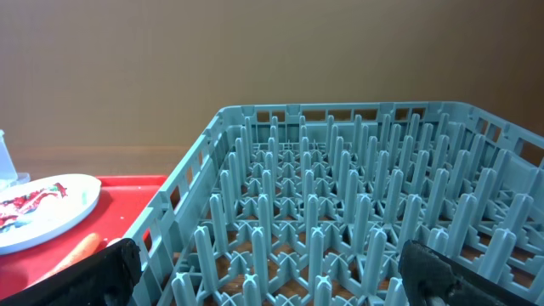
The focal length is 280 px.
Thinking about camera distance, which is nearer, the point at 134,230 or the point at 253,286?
the point at 253,286

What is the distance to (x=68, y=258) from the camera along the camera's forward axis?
312 mm

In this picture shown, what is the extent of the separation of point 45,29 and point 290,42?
1.663 feet

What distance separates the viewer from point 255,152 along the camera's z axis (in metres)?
0.570

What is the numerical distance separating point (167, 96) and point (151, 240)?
15.59 inches

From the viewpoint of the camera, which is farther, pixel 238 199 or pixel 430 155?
pixel 430 155

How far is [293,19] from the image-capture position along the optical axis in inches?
20.17

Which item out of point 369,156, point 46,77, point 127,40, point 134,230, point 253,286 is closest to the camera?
point 253,286

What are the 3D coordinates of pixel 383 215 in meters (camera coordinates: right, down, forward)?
(0.150, 0.083, 0.360)

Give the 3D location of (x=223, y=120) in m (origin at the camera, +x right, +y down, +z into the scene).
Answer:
(-0.093, -0.064, 0.554)

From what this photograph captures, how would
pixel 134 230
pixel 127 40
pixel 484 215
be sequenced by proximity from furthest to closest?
1. pixel 127 40
2. pixel 484 215
3. pixel 134 230

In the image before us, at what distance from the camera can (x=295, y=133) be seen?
588 millimetres

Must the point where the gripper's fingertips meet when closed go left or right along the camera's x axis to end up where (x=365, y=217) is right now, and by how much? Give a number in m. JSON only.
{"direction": "right", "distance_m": 0.102}

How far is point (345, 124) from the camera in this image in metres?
0.555

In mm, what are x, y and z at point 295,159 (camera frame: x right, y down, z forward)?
(50, 14, 538)

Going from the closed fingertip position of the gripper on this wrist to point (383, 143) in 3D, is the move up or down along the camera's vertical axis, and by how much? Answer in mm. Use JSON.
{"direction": "up", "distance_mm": 52}

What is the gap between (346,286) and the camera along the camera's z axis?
0.288 meters

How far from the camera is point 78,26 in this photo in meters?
0.556

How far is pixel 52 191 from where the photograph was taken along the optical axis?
16.41 inches

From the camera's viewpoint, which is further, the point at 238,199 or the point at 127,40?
the point at 127,40

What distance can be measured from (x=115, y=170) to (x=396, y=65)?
60.0 centimetres

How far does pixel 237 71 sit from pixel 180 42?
0.411ft

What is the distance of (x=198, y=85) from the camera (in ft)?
1.913

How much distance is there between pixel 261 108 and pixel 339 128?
0.165 m

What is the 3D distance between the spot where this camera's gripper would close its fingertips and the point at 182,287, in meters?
0.141

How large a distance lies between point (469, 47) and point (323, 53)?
10.65 inches

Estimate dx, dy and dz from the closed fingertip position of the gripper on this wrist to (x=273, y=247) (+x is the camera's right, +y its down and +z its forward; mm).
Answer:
(5, 80, 236)
